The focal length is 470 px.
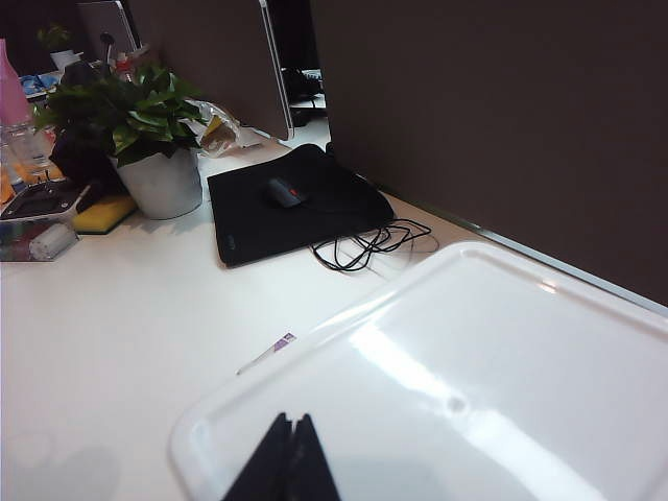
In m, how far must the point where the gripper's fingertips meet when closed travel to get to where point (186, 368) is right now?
0.503

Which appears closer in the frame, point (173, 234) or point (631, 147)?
point (631, 147)

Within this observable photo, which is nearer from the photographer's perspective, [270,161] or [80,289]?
[80,289]

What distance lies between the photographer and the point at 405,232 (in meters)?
0.737

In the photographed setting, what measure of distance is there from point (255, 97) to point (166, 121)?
45.4 centimetres

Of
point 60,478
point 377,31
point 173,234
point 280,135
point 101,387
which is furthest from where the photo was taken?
point 280,135

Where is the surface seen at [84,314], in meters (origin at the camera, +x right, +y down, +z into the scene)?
(-0.365, 0.094, 0.681)

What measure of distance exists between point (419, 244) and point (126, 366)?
0.422m

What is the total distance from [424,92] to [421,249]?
221 millimetres

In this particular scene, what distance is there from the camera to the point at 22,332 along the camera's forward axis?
66.8 centimetres

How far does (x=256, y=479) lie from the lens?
7.9cm

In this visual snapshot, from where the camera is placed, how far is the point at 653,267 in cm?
49.4

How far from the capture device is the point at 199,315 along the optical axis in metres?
0.638

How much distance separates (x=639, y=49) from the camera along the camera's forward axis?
41.6 centimetres

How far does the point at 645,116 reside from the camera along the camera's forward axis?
435mm

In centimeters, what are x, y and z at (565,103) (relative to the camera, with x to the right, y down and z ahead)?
(23.4, -15.1, 49.6)

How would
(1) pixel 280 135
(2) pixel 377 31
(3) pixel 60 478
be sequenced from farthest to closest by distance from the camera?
(1) pixel 280 135 > (2) pixel 377 31 > (3) pixel 60 478

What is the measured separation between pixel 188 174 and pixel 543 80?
2.048ft

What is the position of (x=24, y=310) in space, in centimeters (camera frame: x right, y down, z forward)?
(-47.3, 9.2, 71.5)

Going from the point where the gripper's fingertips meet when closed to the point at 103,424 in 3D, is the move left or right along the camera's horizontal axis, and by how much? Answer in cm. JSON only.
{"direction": "left", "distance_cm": 24.1}

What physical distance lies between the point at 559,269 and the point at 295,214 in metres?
0.411

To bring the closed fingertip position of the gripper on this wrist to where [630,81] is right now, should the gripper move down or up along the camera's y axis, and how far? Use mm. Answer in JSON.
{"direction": "up", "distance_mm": 189}

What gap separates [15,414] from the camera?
535 mm

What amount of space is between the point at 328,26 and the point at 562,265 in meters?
0.524

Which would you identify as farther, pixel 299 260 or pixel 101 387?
pixel 299 260

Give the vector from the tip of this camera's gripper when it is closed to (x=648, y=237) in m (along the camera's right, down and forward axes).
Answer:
(0.322, -0.049, 0.388)

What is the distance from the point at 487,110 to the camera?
22.99 inches
